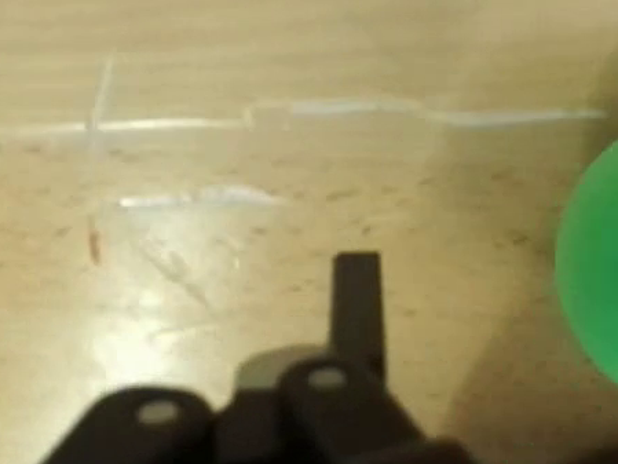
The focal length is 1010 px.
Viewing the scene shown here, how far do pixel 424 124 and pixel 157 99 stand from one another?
56mm

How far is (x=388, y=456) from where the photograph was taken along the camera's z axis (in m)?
0.095

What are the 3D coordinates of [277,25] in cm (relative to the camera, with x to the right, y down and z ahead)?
(-0.6, -4.1, 20.6)

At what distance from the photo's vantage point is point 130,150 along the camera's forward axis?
0.223 metres

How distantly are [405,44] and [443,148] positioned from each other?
0.079ft

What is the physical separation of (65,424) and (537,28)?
0.151 meters

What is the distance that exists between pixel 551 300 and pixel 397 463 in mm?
146

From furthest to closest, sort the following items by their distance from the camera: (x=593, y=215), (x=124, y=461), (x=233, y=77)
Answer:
(x=233, y=77) > (x=593, y=215) > (x=124, y=461)

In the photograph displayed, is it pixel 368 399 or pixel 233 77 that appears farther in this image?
pixel 233 77

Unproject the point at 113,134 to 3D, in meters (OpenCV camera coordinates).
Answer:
(-0.041, -0.020, 0.221)

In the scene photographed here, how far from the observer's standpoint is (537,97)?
0.208 m

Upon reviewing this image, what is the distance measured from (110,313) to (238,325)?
3.0cm

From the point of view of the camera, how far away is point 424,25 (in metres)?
0.203

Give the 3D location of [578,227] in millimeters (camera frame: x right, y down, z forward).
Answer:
(50, -1, 183)

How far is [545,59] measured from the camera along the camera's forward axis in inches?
8.03

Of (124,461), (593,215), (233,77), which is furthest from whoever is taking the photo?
(233,77)

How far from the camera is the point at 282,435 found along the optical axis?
115mm

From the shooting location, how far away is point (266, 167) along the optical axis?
221mm

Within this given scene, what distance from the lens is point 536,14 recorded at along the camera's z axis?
20.0 centimetres

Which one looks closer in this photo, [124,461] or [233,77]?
[124,461]

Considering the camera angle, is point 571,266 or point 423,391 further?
point 423,391

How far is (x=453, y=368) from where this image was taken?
24.1 cm
